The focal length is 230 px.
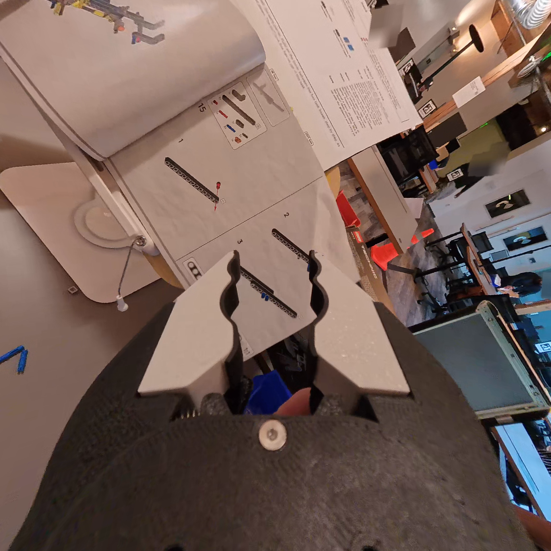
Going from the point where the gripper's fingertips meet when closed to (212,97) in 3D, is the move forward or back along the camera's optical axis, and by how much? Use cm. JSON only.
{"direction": "forward", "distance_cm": 8.1}

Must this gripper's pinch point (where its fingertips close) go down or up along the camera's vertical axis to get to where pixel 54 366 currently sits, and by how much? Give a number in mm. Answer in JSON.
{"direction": "down", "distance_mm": 127}

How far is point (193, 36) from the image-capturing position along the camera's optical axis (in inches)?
8.06

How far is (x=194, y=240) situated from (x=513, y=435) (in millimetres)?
2715

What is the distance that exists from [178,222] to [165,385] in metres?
0.21

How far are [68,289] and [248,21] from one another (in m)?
0.39

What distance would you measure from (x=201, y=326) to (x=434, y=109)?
697.9cm

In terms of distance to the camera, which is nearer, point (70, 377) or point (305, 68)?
point (305, 68)

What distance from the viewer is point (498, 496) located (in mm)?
45

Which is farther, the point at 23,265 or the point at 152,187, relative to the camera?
the point at 23,265

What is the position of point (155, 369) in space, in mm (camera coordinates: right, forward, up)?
(-34, 66, -27)

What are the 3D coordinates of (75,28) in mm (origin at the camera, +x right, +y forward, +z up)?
(-180, 209, 223)

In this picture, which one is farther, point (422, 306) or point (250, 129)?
point (422, 306)

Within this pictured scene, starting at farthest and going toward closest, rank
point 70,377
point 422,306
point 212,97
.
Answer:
point 422,306 > point 70,377 > point 212,97

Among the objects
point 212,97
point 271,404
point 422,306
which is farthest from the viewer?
point 422,306

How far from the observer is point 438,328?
0.48 metres

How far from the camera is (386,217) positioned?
1.43 metres

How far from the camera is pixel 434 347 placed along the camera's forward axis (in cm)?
49.3

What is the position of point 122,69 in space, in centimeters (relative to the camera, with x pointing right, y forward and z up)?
(-13.3, 20.1, 17.9)

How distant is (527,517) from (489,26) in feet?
25.14

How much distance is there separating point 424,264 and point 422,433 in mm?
5468

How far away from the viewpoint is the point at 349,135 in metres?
0.27

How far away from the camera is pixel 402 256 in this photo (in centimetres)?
392.9

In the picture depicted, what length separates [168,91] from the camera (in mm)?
210

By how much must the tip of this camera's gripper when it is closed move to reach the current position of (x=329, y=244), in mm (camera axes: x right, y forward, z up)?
(62, 111, 21)

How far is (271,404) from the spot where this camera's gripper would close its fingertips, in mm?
335

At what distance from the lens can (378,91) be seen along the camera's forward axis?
0.31m
